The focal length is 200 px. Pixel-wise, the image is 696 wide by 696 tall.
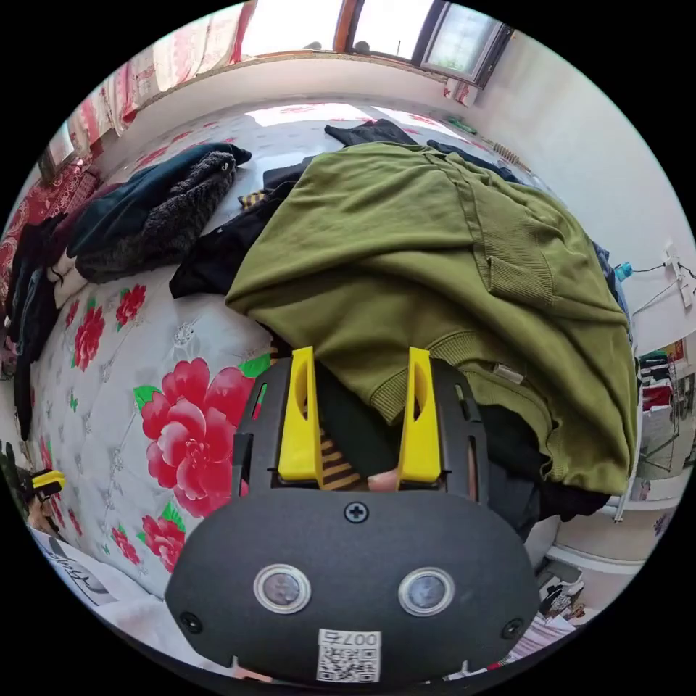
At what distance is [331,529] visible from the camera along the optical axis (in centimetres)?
4.0

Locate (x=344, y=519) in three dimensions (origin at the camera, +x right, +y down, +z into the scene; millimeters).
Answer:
(-1, 42, 42)

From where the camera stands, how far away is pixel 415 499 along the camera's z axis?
4.5cm

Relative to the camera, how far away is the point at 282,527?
3.9 centimetres

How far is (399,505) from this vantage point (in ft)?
0.14

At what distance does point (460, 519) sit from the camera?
0.04 metres

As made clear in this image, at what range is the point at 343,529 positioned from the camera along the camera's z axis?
40 millimetres

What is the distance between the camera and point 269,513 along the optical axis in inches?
1.66

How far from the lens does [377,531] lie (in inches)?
1.53

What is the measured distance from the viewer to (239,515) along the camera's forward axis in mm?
41
